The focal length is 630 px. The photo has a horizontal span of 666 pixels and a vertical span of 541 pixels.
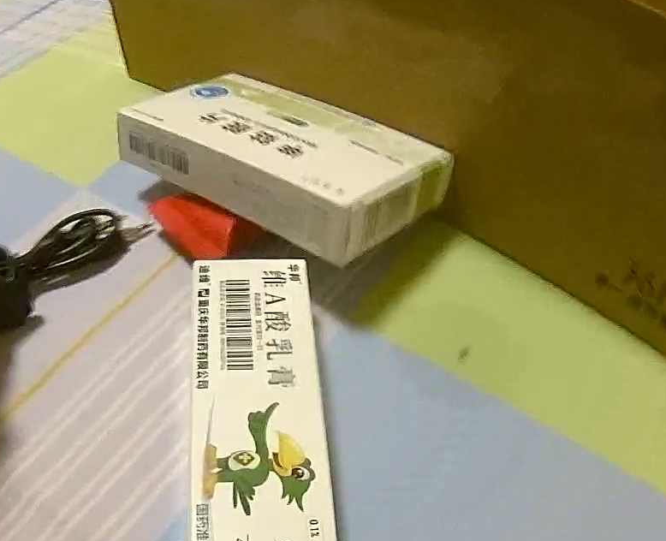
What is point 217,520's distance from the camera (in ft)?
0.45

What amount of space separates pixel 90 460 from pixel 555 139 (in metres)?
0.20

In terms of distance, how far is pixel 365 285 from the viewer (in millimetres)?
251

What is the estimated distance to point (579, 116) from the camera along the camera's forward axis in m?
0.20

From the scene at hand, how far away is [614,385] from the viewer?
0.22 meters

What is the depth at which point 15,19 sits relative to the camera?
0.44 metres

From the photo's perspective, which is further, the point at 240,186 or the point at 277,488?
the point at 240,186

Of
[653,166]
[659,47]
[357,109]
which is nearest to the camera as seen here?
[659,47]

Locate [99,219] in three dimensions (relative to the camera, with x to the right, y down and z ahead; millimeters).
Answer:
(-97, -24, 258)

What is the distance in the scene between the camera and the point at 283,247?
0.26m

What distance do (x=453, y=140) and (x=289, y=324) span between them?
10.5 cm

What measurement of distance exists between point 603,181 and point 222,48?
0.19 m

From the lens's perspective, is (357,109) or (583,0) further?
(357,109)

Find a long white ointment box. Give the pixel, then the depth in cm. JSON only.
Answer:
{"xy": [258, 417], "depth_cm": 17.0}

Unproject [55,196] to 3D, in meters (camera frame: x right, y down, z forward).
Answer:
(-0.130, -0.040, 0.284)

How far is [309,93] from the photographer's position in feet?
0.93

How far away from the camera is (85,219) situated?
10.14 inches

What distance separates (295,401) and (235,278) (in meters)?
0.05
